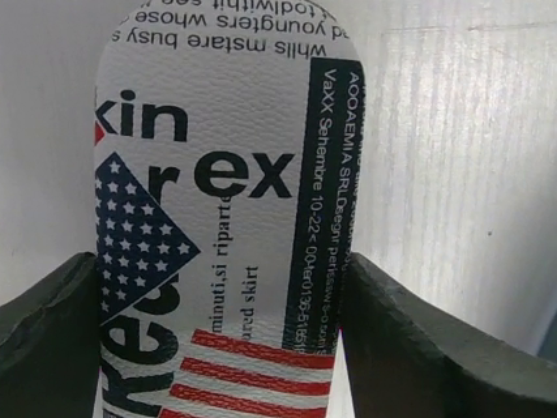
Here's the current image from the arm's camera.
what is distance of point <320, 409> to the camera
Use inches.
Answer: It's 5.9 in away.
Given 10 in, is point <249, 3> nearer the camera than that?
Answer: yep
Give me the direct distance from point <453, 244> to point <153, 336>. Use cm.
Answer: The distance is about 9.1 cm.
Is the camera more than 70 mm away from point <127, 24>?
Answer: yep
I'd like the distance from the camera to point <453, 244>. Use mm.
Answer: Looks like 170 mm.
